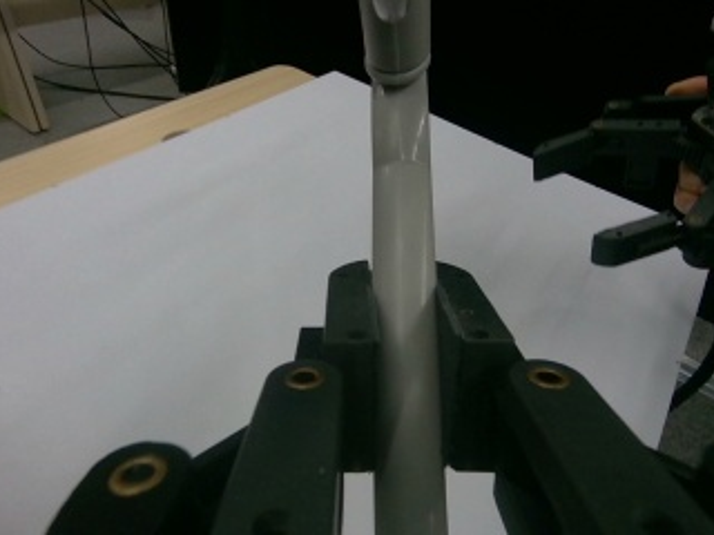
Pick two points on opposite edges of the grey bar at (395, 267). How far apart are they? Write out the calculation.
Actual span ≈ 1.3 cm
Endpoints: (372, 268), (434, 266)
Apparent span = sqrt((434 - 372)^2 + (268 - 266)^2) = 62 px
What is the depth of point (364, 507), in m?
0.267
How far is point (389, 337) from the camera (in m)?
0.094
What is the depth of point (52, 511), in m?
0.245
